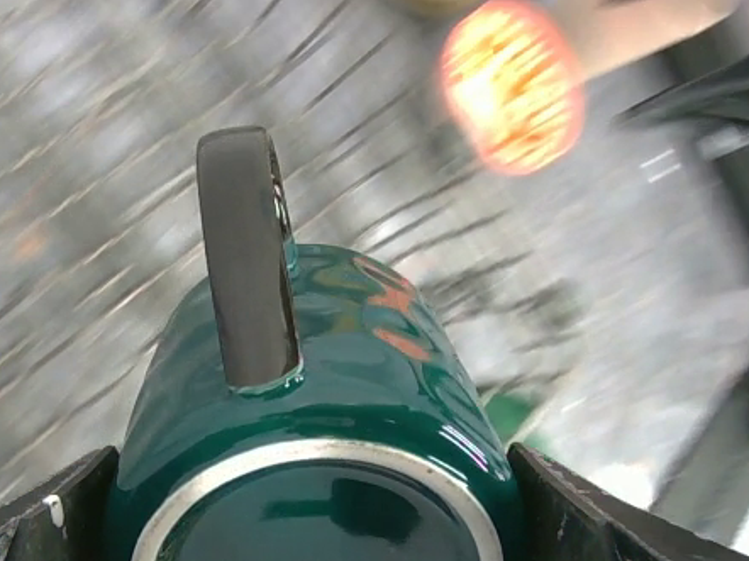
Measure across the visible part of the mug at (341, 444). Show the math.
Actual size ≈ 7.6 cm
Opposite edges: (140, 393), (517, 490)
Apparent size = sqrt((517 - 140)^2 + (490 - 393)^2) = 389 px
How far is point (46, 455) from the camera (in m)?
0.337
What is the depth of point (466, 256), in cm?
50.2
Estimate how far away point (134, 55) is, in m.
0.381
